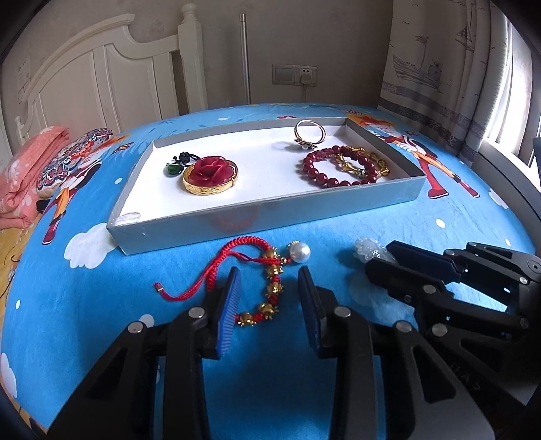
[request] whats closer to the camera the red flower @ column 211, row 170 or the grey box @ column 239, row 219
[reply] the grey box
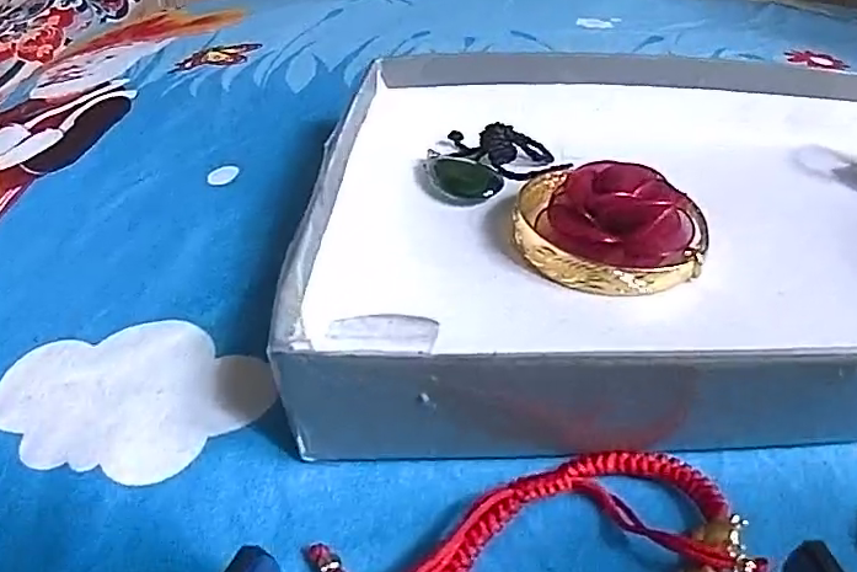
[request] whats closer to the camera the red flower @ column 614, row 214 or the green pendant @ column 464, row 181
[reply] the red flower
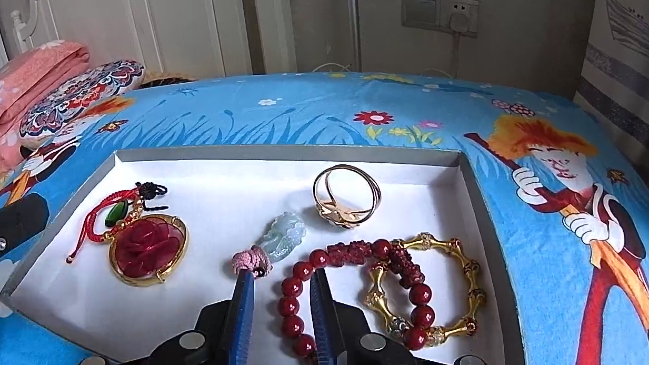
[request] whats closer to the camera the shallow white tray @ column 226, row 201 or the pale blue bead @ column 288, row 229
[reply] the pale blue bead
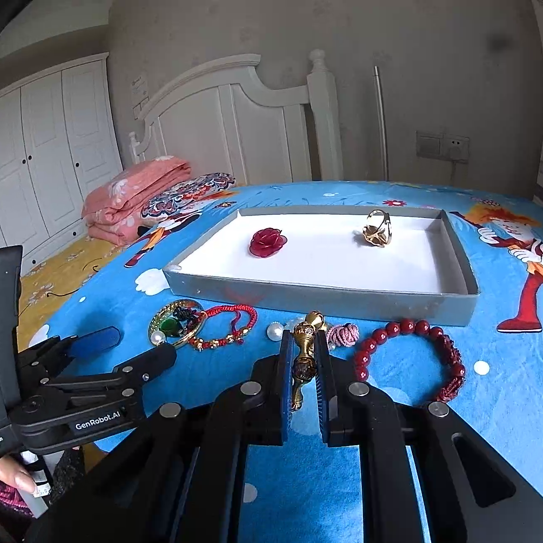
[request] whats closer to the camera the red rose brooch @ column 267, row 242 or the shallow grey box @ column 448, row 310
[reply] the shallow grey box
